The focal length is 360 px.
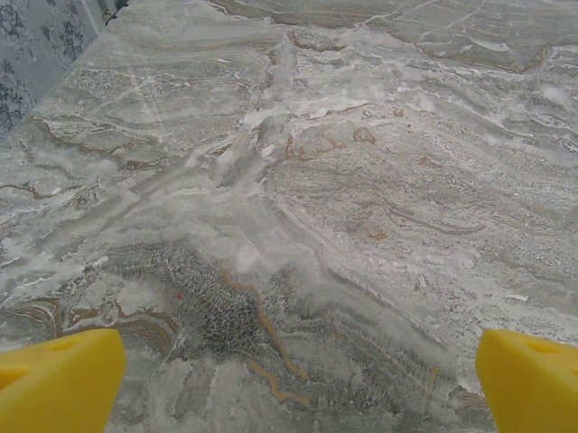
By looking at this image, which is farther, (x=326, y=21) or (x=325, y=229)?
(x=326, y=21)

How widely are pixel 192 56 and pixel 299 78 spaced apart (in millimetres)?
94

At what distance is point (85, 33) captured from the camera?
1.291ft

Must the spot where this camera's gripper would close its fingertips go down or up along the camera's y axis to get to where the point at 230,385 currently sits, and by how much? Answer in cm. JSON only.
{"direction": "down", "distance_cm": 3.2}

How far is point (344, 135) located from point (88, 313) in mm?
170

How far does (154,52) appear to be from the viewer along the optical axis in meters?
0.295

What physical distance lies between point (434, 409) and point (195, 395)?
0.301ft

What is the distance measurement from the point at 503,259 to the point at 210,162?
0.545ft

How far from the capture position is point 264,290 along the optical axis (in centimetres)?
16.4

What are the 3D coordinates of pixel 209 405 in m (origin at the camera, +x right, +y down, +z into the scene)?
(-0.032, 0.073, 0.136)

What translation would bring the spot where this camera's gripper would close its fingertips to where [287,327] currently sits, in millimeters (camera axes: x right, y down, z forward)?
(-4, 13, 60)

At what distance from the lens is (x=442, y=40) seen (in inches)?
11.43

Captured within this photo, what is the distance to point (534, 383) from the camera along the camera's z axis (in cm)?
7.1

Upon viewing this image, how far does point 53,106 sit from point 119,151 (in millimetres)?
81

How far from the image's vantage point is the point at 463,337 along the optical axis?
0.483 ft

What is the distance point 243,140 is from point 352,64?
114mm

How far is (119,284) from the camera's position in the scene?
168 millimetres

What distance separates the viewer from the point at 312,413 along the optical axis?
133 mm

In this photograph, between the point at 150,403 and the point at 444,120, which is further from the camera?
the point at 444,120

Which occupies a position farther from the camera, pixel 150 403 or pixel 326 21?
pixel 326 21

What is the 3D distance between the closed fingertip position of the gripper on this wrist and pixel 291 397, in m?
0.056

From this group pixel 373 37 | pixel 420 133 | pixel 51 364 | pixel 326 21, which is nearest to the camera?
pixel 51 364

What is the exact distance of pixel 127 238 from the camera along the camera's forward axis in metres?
0.183

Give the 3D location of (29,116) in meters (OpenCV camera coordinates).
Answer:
(-0.187, -0.071, 0.248)

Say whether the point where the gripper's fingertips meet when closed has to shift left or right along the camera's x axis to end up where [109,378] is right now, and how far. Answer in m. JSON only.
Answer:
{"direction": "left", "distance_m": 0.048}

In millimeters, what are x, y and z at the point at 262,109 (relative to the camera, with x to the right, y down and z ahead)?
(-21, -74, 243)

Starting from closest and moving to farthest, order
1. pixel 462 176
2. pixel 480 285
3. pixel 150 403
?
pixel 150 403 → pixel 480 285 → pixel 462 176
